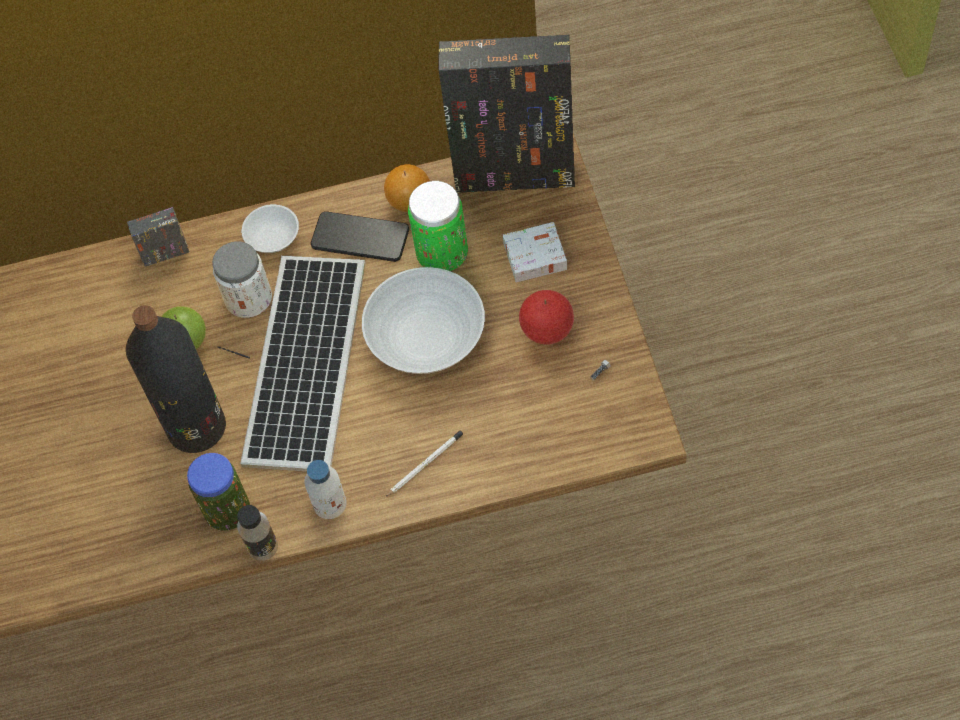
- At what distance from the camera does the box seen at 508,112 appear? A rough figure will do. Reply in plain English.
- Estimated at 8 ft.
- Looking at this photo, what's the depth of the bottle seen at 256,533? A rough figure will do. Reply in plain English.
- Close to 7 ft.
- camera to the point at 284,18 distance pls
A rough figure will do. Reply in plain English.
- About 9 ft.
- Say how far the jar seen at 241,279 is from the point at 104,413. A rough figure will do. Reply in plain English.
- Around 1 ft, point to point.
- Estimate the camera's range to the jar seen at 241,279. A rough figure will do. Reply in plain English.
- It's about 8 ft away.
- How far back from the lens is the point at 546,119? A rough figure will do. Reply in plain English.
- Looks like 8 ft.
